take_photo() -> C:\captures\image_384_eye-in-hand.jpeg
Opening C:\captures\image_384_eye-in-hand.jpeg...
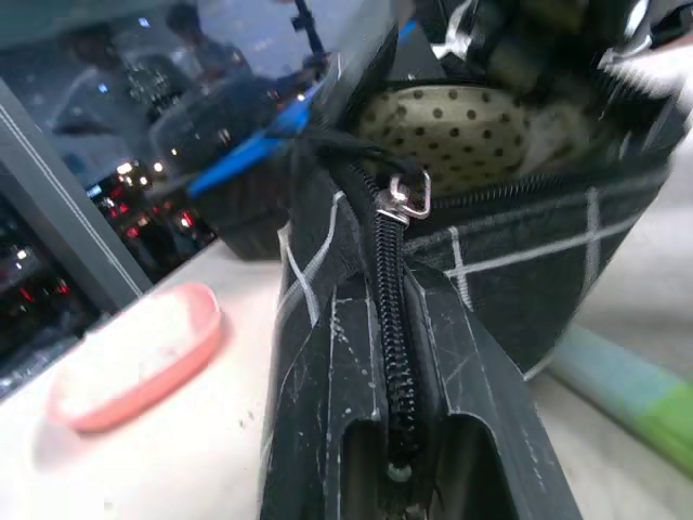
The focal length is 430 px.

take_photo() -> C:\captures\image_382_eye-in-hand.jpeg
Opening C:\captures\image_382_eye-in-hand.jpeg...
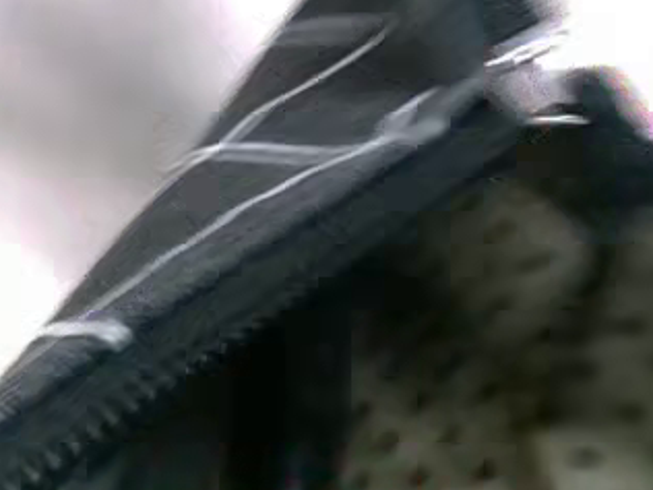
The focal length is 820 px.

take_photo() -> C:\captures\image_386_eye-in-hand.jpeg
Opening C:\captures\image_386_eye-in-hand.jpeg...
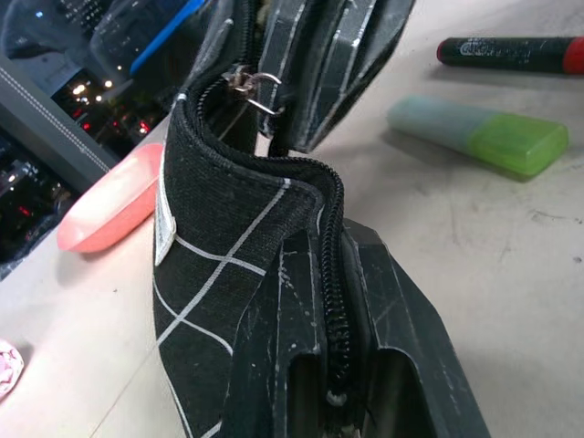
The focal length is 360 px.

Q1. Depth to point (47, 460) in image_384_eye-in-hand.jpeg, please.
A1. 31.0 cm

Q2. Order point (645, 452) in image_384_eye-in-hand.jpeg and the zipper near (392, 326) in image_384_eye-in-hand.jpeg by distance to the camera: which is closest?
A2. The zipper near (392, 326) in image_384_eye-in-hand.jpeg

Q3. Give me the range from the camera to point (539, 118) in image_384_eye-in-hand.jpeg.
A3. 15.5 cm

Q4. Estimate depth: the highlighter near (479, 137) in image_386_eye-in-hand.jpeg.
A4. 18.0 cm

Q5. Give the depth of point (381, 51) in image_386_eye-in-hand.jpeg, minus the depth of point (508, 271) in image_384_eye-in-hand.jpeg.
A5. -4.0 cm

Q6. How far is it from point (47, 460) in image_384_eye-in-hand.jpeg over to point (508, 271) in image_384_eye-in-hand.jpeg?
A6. 35.3 cm

